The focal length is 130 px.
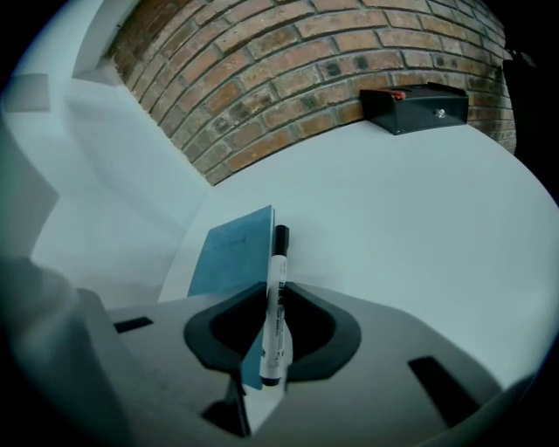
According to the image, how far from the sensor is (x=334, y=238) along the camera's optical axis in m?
0.129

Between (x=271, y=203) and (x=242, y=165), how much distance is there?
263mm

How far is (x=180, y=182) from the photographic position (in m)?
0.360

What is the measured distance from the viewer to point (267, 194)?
24.0 centimetres

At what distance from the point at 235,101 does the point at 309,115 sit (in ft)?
0.638

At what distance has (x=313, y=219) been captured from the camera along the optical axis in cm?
15.7

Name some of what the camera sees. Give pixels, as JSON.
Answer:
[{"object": "white marker", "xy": [278, 288]}]

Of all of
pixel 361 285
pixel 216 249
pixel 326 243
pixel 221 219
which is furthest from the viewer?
pixel 221 219

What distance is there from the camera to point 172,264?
26.9 cm

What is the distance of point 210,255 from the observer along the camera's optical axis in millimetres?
198

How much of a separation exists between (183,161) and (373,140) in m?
0.538

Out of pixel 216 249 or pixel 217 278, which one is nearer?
pixel 217 278

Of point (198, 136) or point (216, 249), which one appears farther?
point (198, 136)

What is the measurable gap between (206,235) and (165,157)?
312 mm

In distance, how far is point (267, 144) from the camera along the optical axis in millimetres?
350

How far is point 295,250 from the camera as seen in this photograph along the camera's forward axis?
0.468ft

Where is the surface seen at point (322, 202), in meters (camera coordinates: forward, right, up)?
(0.166, 0.057, 0.023)

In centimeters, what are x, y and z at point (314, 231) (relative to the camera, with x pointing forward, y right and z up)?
(14.5, 4.1, -1.3)
